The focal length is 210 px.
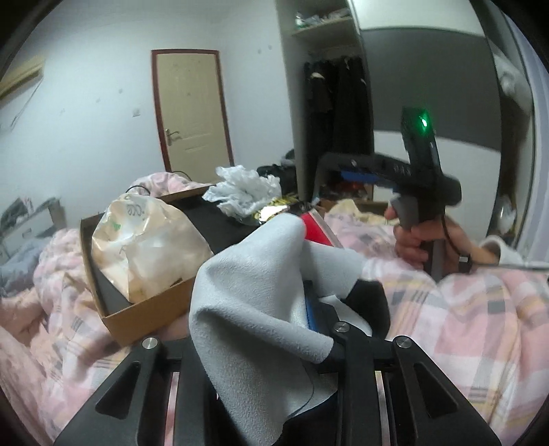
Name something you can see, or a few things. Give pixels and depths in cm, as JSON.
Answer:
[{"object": "beige plastic bag", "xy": [144, 244], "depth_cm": 13.2}, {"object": "wardrobe", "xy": [429, 86], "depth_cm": 59.1}, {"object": "grey cloth", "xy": [254, 309], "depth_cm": 7.2}, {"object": "shallow cardboard box", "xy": [144, 312], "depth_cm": 12.5}]

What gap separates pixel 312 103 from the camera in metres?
1.123

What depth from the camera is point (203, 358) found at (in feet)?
0.205

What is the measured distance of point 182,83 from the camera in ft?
5.792

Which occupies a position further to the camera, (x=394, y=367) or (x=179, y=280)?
(x=179, y=280)

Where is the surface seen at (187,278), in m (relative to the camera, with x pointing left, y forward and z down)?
(0.075, 0.163, 0.038)

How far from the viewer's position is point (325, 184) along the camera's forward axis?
1563mm

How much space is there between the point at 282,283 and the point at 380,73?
1.144 meters

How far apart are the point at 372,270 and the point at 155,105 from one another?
243.7 cm

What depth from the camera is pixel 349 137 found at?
1112mm

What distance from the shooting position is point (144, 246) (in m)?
0.132

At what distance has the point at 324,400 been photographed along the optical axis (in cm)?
6.9

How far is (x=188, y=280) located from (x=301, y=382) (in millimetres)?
116

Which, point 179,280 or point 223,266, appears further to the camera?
point 179,280

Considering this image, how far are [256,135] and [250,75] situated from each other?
2.415 feet

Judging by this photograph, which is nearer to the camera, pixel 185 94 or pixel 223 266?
pixel 223 266

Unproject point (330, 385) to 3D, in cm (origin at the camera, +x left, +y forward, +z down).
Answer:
(-2.3, 7.2, 6.6)

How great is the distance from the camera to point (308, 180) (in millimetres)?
1446
